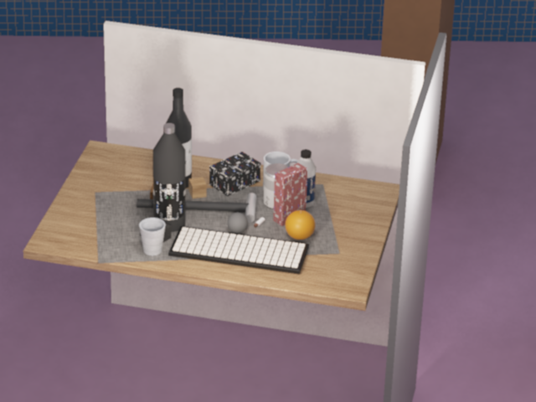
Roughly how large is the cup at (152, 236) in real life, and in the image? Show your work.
Actual size ~ 9.9 cm
Edges: (152, 218), (152, 255)
Size in the image = 255 - 218 = 37 px
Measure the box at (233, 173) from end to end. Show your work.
Actual size ~ 15.4 cm
Edges: (209, 185), (259, 162)
Size in the image = sqrt((259 - 209)**2 + (185 - 162)**2) = 55 px
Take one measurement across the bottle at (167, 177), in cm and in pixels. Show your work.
Actual size ~ 8.5 cm
Edges: (153, 177), (185, 177)
Size in the image = 185 - 153 = 32 px
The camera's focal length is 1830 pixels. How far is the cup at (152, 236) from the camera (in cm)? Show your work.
Depth = focal length * actual size / size in the image = 1830 * 9.9 / 37 = 489.6 cm
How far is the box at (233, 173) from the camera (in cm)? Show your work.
Depth = focal length * actual size / size in the image = 1830 * 15.4 / 55 = 512.4 cm
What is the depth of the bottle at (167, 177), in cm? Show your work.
Depth = focal length * actual size / size in the image = 1830 * 8.5 / 32 = 486.1 cm
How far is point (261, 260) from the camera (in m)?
4.866
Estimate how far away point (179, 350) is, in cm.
575.9
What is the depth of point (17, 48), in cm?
739.5
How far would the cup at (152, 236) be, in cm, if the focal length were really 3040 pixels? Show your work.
Depth = focal length * actual size / size in the image = 3040 * 9.9 / 37 = 813.4 cm
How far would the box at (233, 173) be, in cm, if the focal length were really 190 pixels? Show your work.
Depth = focal length * actual size / size in the image = 190 * 15.4 / 55 = 53.2 cm
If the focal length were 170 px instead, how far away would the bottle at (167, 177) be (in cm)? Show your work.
Depth = focal length * actual size / size in the image = 170 * 8.5 / 32 = 45.2 cm
